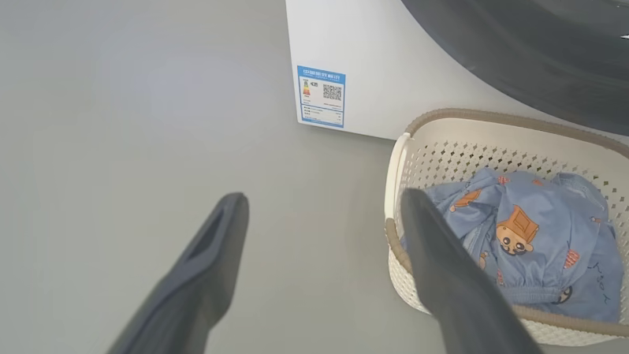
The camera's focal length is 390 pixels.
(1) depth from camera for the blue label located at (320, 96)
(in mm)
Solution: 528mm
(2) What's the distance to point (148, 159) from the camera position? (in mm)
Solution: 582mm
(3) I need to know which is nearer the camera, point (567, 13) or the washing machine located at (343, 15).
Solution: point (567, 13)
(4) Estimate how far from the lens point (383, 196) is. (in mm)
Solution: 542mm
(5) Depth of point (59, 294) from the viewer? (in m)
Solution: 0.485m
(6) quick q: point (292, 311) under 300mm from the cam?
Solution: nope
